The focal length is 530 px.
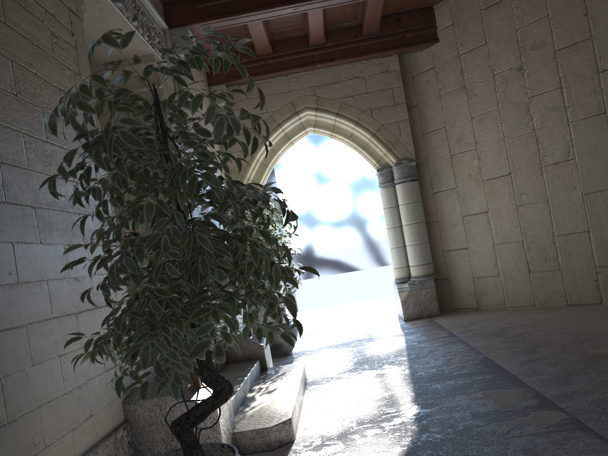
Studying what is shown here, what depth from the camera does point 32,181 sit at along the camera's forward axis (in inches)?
76.3

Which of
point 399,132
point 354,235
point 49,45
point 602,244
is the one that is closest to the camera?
point 49,45

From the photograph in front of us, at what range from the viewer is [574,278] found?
497 cm

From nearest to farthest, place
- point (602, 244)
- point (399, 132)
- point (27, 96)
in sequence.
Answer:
1. point (27, 96)
2. point (602, 244)
3. point (399, 132)

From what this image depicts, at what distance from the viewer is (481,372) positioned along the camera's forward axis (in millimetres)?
3227

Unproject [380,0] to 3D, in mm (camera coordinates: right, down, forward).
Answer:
(715, -2140, 5076)

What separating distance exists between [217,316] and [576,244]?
14.8 ft

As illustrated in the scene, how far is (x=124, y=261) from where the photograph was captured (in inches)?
55.9

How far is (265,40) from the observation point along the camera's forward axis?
553 cm

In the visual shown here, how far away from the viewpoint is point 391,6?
566cm

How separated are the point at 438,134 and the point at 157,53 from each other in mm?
3238

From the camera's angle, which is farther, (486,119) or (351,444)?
(486,119)

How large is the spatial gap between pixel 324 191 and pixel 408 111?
203cm

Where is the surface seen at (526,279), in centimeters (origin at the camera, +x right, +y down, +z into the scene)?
(224, 52, 531)

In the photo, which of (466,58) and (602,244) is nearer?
(602,244)

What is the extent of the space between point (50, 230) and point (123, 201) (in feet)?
2.18

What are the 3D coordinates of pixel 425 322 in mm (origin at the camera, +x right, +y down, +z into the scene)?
(1269, 992, 5487)

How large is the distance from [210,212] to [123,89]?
47 cm

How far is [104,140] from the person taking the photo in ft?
4.67

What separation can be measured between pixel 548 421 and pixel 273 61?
473 cm

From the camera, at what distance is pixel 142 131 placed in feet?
13.1

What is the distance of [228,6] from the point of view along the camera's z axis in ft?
14.5

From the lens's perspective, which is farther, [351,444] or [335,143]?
[335,143]
